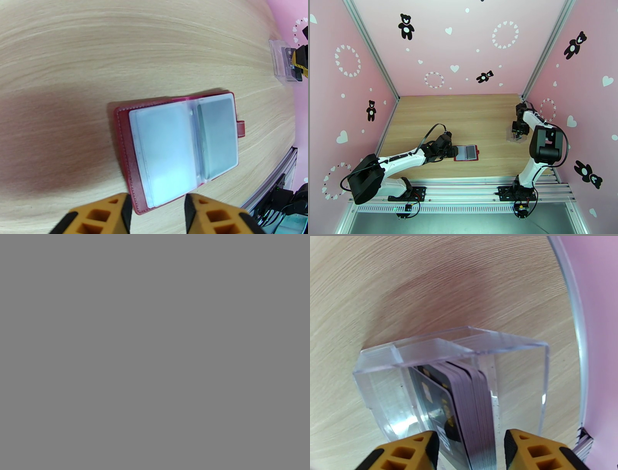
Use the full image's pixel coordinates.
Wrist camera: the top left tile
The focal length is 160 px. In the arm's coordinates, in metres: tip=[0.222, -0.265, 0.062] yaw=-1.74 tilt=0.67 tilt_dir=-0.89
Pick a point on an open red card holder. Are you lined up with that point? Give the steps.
Open red card holder: pixel (165, 154)
Where the gripper would land, going straight down: (131, 177)
Offset right in the image: about 0.032 m
Offset up in the image: about 0.018 m
Image right, in the arm's axes = (cos(yaw), sin(yaw)) = (cos(-1.74), sin(-1.74)) = (-0.168, -0.986)
Image up, in the arm's axes = (-sin(yaw), cos(yaw)) = (0.986, -0.168)
Move = offset right * image right + offset up * image up = 0.032 * (-0.168, -0.986) + 0.018 * (0.986, -0.168) = (0.012, -0.035) m
New position = tip + move = (0.222, -0.265) + (0.012, -0.035) = (0.234, -0.300) m
Length of the move = sqrt(0.012^2 + (-0.035)^2) = 0.037 m
Lined up (within 0.02 m)? 0.037 >= 0.02, so no
